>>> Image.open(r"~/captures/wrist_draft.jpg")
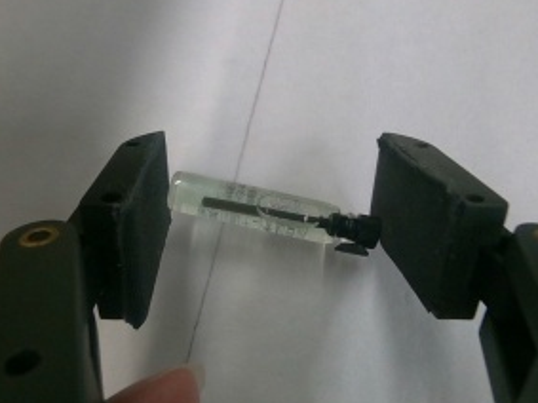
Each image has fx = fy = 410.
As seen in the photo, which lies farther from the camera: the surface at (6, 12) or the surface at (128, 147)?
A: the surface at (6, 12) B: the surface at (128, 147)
A
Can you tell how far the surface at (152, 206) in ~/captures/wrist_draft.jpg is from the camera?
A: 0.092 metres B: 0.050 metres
A
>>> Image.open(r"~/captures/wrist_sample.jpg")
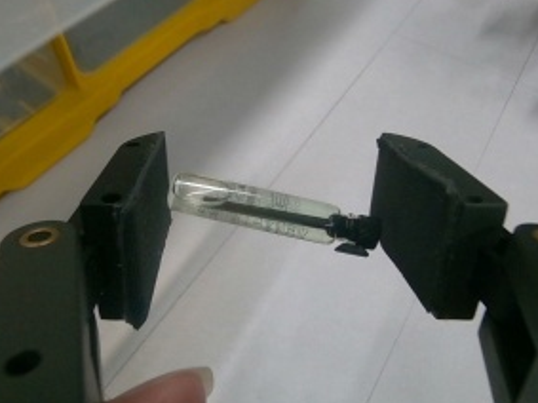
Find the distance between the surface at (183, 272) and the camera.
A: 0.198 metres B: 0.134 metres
A
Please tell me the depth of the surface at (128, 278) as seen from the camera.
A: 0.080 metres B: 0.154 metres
A
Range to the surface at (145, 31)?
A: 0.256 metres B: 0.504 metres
A
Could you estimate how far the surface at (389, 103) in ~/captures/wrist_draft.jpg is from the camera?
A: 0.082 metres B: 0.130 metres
B
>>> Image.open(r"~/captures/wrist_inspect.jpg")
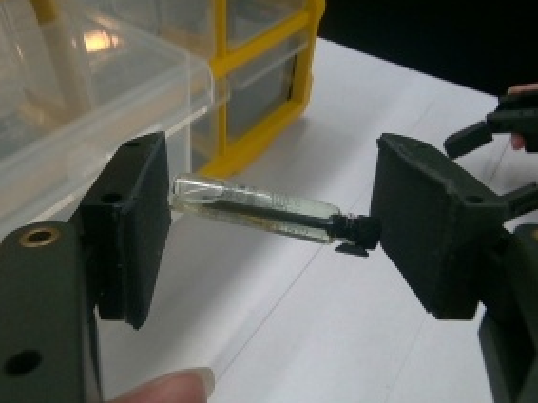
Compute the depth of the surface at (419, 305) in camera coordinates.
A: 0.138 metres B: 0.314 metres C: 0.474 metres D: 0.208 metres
B
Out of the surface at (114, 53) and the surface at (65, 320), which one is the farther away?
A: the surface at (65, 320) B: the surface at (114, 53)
B
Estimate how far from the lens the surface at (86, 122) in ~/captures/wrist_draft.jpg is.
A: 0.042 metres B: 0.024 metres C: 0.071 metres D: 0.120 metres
D
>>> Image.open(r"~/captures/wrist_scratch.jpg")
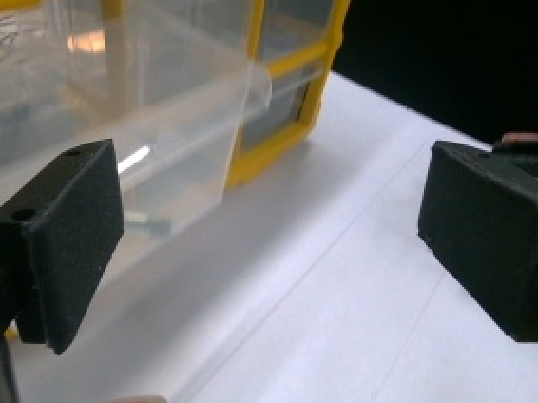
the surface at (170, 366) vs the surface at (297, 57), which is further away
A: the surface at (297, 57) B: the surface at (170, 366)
A
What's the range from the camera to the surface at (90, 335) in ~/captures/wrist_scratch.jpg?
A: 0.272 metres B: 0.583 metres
A
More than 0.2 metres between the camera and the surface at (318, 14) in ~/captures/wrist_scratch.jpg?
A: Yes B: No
A
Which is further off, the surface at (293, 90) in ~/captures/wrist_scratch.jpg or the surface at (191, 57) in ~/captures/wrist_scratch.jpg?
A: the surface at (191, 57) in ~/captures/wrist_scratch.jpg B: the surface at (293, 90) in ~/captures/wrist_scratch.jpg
B
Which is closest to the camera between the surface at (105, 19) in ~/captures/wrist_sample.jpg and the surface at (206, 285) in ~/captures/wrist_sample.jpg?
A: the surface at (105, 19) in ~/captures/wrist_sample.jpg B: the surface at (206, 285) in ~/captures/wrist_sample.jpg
B
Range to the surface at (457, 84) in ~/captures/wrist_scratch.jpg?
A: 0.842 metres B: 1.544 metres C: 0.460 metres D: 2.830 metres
A
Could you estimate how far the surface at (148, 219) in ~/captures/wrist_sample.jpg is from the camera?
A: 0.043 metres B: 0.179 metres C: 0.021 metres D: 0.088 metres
D
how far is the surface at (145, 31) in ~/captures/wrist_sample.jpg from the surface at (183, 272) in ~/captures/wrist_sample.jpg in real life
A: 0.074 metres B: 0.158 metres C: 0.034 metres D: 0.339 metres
B
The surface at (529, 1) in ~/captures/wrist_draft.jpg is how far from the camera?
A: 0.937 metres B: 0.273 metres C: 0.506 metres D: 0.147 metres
D
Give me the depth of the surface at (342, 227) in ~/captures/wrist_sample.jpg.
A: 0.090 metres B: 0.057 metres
A
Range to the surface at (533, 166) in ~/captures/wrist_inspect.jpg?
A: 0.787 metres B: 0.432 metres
B
